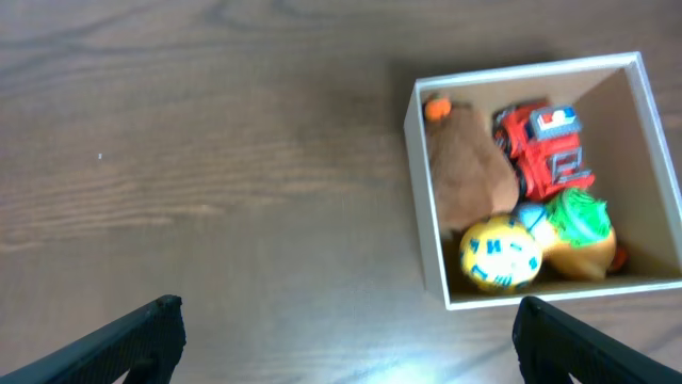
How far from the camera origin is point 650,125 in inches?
10.75

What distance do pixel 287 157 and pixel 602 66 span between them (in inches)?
12.21

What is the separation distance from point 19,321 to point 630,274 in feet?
2.058

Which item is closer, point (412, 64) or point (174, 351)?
point (174, 351)

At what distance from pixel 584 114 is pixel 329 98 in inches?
10.55

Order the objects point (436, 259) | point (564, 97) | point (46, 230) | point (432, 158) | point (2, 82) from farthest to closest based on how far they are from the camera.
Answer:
1. point (2, 82)
2. point (46, 230)
3. point (564, 97)
4. point (432, 158)
5. point (436, 259)

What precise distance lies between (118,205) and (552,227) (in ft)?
1.502

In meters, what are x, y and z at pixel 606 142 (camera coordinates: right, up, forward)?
(0.248, 0.047, 0.323)

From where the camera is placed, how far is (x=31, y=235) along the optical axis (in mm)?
399

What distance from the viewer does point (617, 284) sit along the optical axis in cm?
26.0

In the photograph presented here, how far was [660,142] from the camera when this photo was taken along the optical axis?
0.874 feet

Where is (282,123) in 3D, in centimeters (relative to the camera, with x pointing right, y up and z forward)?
(-7.0, 8.0, 40.2)

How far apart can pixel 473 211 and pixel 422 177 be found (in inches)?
2.05

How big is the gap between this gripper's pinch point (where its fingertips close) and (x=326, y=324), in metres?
0.284

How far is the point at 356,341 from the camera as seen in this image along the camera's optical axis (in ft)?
1.162

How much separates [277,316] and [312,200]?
0.129 m

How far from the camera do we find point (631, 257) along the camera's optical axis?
307mm

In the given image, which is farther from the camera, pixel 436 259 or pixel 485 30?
pixel 485 30

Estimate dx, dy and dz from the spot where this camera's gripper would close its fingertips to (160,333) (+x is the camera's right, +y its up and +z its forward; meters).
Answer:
(-0.045, -0.001, -0.010)

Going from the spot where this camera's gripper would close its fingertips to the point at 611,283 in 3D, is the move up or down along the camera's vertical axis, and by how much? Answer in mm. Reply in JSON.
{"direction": "down", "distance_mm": 38}

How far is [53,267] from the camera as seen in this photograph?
0.390 m

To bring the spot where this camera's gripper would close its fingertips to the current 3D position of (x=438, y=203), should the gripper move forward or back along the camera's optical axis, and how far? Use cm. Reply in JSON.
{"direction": "forward", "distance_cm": 20.8}

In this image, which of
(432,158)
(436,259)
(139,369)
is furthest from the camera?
(432,158)

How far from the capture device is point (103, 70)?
431 mm

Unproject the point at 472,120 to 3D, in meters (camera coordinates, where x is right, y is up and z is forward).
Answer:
(0.115, 0.065, 0.308)

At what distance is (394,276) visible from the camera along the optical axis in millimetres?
363
